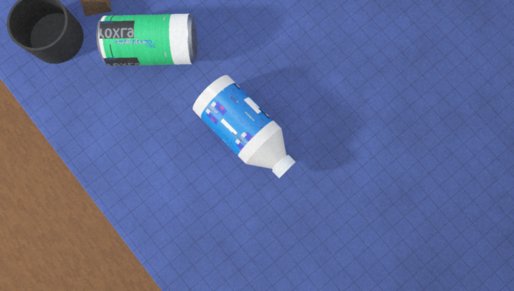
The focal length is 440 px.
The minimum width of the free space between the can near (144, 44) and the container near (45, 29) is 40 millimetres.
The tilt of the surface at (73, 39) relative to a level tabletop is 89 degrees.
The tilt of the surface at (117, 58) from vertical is 25 degrees.
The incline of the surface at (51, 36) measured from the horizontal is 0 degrees.
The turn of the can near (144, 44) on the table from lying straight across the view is 1 degree.
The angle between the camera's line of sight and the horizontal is 82 degrees.
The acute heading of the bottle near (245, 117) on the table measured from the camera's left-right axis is 45 degrees.
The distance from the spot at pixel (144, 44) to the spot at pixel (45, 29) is 175 millimetres.
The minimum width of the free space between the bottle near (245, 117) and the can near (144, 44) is 49 millimetres.
